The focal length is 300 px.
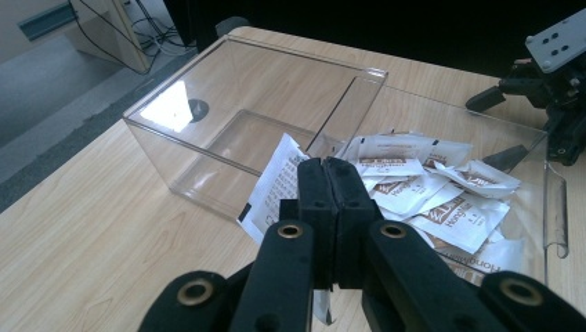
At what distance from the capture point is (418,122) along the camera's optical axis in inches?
11.26

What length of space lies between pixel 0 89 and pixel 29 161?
666 mm

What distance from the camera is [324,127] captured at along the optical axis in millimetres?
241

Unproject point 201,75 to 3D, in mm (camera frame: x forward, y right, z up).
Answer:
(325, -100, 99)

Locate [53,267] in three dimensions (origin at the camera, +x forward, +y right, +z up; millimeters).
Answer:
(289, -233, -99)

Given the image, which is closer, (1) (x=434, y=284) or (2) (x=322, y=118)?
(1) (x=434, y=284)

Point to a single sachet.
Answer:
(272, 187)

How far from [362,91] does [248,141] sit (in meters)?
0.170

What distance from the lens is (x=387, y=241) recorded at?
0.226 ft

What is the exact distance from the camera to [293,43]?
0.532 m

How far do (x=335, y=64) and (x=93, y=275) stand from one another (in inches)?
12.16

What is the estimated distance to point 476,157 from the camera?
0.280 m

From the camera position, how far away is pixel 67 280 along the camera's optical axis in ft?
0.921

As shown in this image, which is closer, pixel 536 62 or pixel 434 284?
pixel 434 284

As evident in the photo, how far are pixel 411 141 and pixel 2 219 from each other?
44.0 cm

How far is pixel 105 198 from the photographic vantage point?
0.339 meters

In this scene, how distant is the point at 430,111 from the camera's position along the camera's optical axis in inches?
10.65

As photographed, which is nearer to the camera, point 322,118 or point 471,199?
point 471,199
